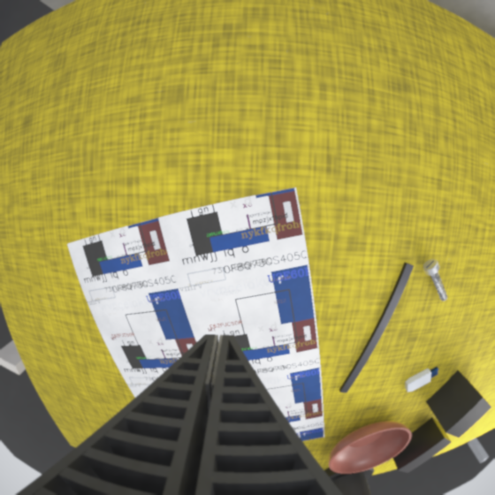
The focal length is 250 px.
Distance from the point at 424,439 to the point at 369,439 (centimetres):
9
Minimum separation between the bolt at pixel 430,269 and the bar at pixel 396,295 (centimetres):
1
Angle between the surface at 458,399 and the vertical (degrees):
0
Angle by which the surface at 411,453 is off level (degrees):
90
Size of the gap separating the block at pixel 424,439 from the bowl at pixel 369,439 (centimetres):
3
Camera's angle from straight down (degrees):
14
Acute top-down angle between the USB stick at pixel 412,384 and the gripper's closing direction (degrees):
22
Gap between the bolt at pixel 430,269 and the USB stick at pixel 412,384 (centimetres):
10
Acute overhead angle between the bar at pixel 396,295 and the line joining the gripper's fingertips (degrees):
75
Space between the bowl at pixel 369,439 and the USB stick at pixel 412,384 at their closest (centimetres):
4
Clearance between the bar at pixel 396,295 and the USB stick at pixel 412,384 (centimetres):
7
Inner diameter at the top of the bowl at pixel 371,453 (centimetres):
11
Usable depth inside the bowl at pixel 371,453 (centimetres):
3
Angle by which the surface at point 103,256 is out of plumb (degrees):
90
